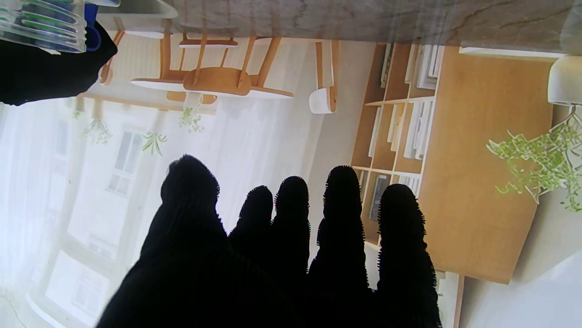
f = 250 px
| the spot at pixel (457, 64) distance to camera | 403mm. |
| spatial distance the spot at pixel (457, 64) to the spot at pixel (459, 304) | 387mm. |
| camera range to the spot at pixel (459, 304) | 392mm. |
| nearer the camera, the spot at pixel (224, 33) or the spot at pixel (368, 262) | The spot at pixel (368, 262). |
| range to the spot at pixel (522, 223) | 359mm. |
| the spot at pixel (401, 153) distance to camera | 406mm. |
| the spot at pixel (558, 187) distance from lens | 347mm. |
| real distance the spot at pixel (224, 33) to the spot at pixel (522, 223) | 611mm. |
